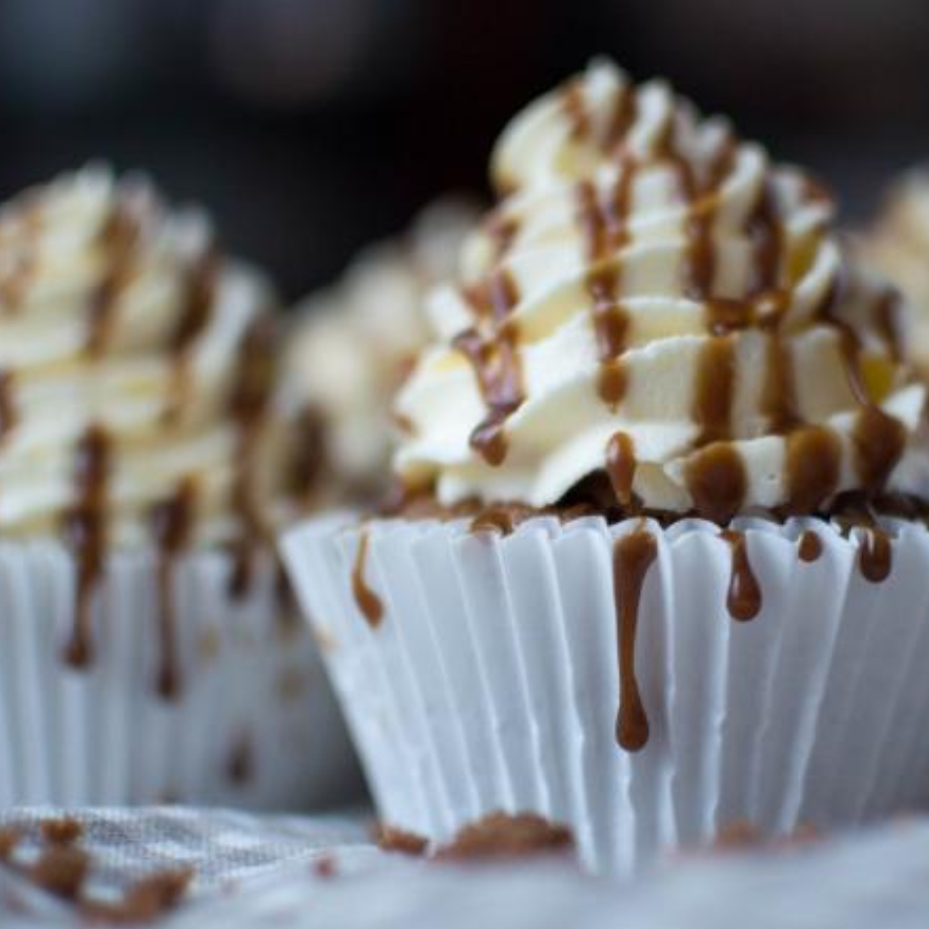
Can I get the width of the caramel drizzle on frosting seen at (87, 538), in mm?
5
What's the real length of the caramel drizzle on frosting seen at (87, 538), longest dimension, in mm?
27
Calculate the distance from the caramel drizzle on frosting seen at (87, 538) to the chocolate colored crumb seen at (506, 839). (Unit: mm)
79
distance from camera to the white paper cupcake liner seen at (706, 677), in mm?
243
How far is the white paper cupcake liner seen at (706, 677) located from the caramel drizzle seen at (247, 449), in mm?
79
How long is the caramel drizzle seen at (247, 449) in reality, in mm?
34
